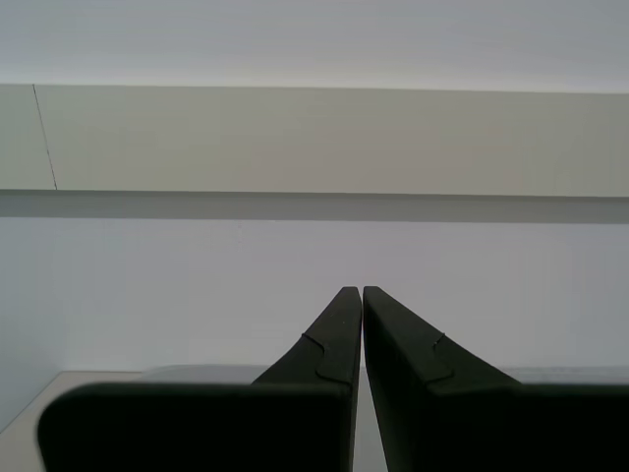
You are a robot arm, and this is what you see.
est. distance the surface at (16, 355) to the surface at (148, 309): 9.0 inches
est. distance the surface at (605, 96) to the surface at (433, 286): 12.3 inches
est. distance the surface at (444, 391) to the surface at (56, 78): 21.8 inches
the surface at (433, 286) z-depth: 22.4 inches
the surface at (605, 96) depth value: 17.4 inches
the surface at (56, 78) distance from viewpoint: 17.6 inches
